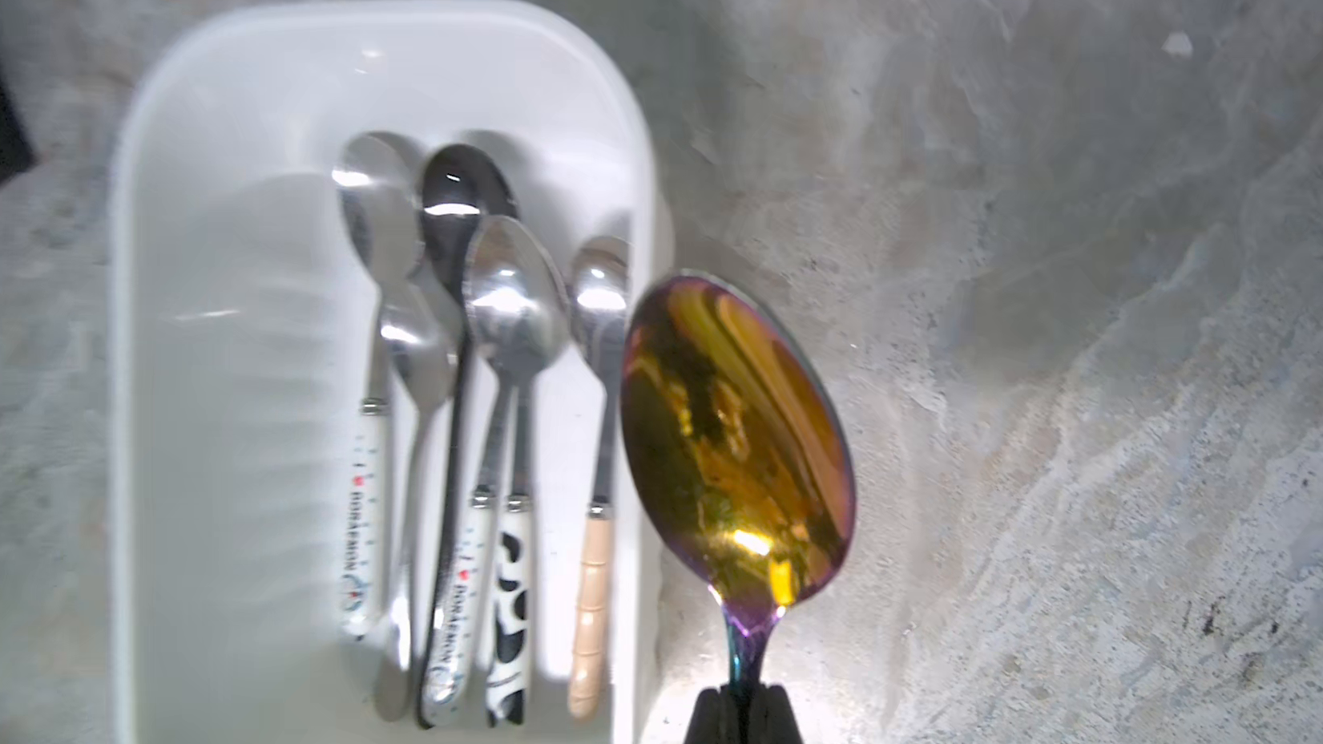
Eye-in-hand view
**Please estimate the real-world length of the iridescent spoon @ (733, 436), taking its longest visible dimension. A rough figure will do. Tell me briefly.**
I'd say 6 cm.

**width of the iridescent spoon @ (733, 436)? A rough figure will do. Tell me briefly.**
Just about 4 cm.

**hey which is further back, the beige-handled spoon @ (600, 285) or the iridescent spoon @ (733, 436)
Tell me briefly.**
The more distant is the beige-handled spoon.

